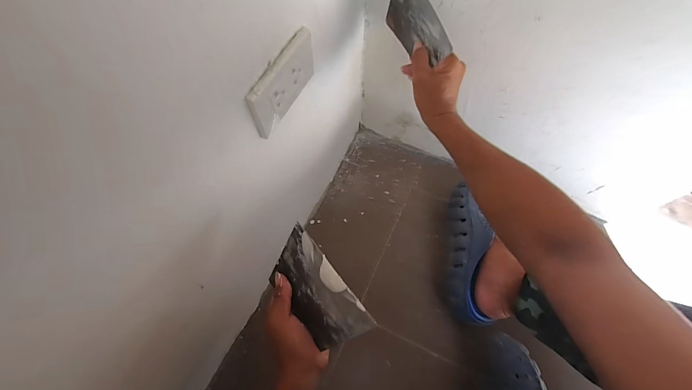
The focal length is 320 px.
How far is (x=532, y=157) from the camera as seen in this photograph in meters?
0.629

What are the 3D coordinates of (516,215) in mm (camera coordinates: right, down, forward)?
(200, 24, 371)

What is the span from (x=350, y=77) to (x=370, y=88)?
0.091m

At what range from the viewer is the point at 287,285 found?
1.311 ft

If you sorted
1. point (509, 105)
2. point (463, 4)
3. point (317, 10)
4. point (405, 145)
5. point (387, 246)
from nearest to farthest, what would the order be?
point (317, 10)
point (463, 4)
point (509, 105)
point (387, 246)
point (405, 145)

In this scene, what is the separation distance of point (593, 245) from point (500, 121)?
0.341 meters

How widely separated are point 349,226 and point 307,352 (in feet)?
1.081

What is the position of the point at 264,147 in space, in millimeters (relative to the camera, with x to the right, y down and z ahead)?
(-103, -60, 400)

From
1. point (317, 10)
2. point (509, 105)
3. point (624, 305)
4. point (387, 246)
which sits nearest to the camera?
point (624, 305)

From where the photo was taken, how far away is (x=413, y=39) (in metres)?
0.494

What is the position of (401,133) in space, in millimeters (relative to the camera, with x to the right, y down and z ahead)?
(133, -147, 755)

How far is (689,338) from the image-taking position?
0.227 m

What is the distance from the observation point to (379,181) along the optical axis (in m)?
0.736

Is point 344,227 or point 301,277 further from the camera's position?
point 344,227

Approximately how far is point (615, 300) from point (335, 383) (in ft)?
1.482

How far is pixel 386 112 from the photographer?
28.50 inches

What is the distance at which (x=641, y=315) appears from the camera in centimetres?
25.3

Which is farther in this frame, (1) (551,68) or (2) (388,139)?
(2) (388,139)

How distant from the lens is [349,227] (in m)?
0.680

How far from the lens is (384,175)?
742mm

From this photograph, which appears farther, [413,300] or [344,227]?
[344,227]

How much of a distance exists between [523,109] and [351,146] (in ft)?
1.246

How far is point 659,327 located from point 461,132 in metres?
0.283
